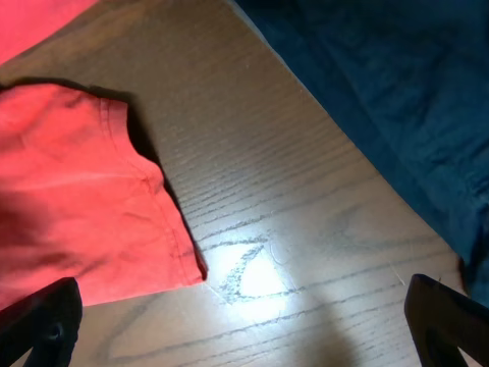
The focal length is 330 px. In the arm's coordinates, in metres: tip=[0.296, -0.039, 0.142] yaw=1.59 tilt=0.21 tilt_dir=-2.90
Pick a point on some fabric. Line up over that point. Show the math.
Fabric: at (434, 75)
Spot straight below the gripper: (251, 182)
Error right in the image ≈ 0.113 m
Error up in the image ≈ 0.074 m
Image right, in the arm's axes = (cos(yaw), sin(yaw)) = (cos(1.59), sin(1.59)) = (-0.019, 1.000)
Image up, in the arm's axes = (-sin(yaw), cos(yaw)) = (-1.000, -0.019)
Move = error right * image right + error up * image up = 0.113 * (-0.019, 1.000) + 0.074 * (-1.000, -0.019) = (-0.076, 0.112) m
New position = tip + move = (0.296, -0.039) + (-0.076, 0.112) = (0.220, 0.073) m
Distance to move = sqrt((-0.076)^2 + 0.112^2) = 0.135 m
Lined up to begin with (within 0.02 m)? 0.135 >= 0.02, so no
